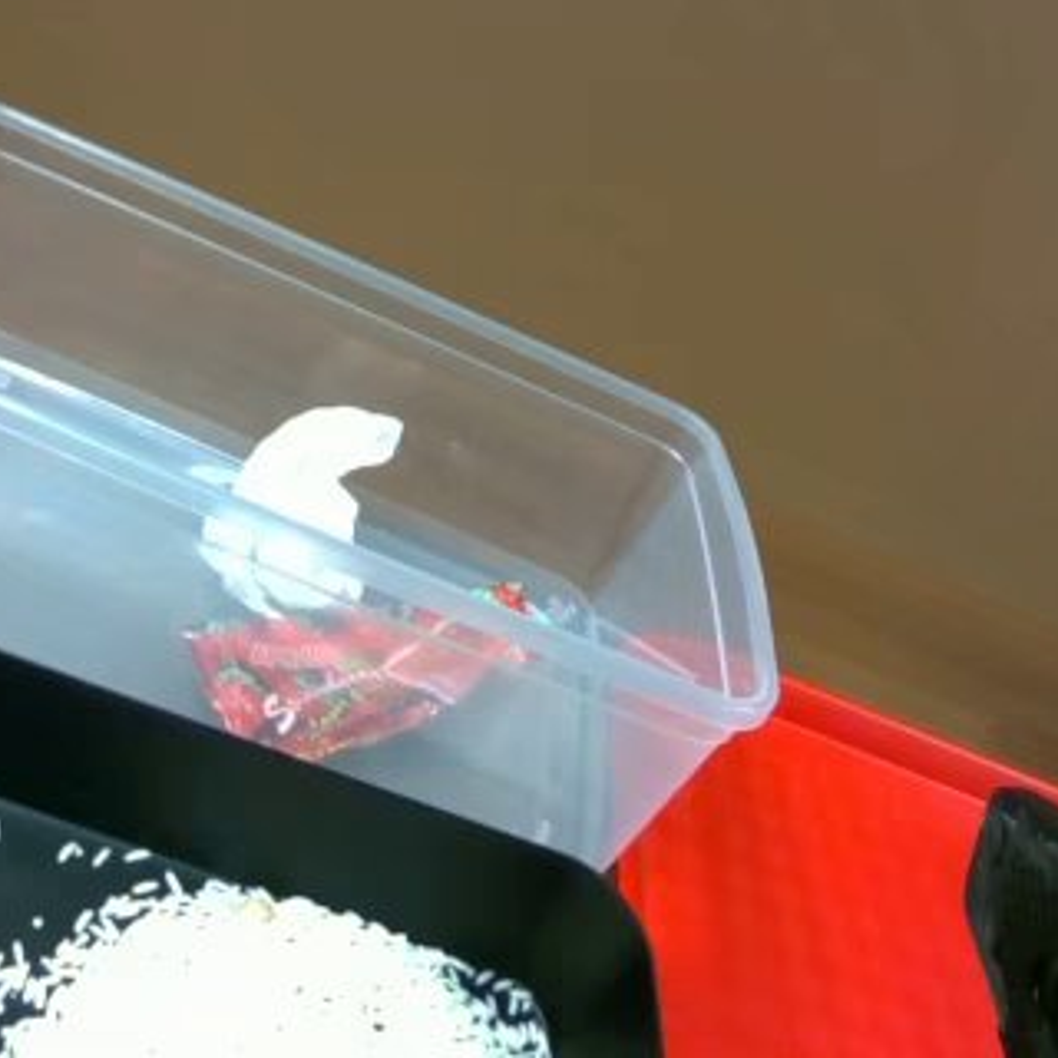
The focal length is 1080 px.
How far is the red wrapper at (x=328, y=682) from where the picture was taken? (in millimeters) 276 millimeters.
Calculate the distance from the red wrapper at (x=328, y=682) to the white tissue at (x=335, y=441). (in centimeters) Looks like 12 centimeters.
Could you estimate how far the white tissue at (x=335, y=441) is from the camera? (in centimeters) 38 centimeters.
